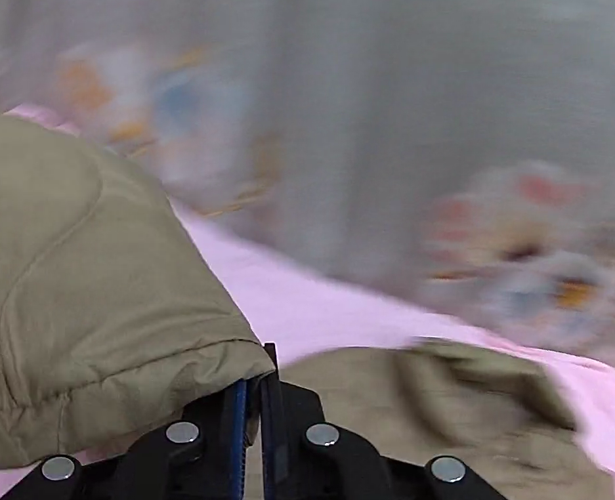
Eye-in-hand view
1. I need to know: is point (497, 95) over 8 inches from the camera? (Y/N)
Y
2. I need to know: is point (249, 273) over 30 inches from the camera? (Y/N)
N
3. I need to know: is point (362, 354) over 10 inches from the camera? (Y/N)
Y
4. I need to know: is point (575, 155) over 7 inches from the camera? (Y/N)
Y
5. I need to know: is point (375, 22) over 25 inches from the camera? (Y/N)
N
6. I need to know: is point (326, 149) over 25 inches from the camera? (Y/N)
N
